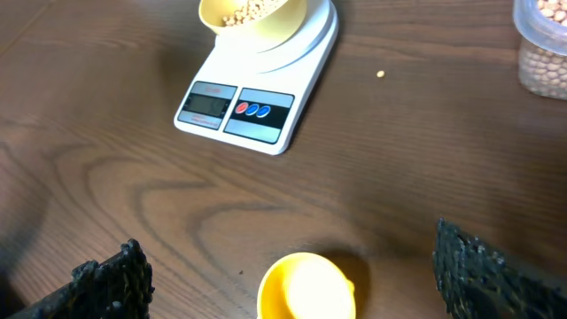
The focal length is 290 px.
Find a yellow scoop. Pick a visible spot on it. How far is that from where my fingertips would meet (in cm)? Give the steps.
Where the fingertips would meet: at (279, 263), depth ≈ 9.5 cm
Yellow scoop: at (306, 291), depth ≈ 20.5 cm
Forward = object depth - fingertip depth = 20.5 - 9.5 = 11.0 cm
Right of the fingertips ≈ 1.9 cm
Down from the fingertips ≈ 6.0 cm
Straight-line distance = √(forward² + right² + down²) = √(11.0² + 1.9² + 6.0²) = 12.7 cm
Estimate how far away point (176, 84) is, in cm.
39.9
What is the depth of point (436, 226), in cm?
20.7
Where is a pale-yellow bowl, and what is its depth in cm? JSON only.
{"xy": [260, 35], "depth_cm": 27.8}
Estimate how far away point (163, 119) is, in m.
0.373
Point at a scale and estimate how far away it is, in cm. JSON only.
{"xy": [241, 107], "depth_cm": 30.5}
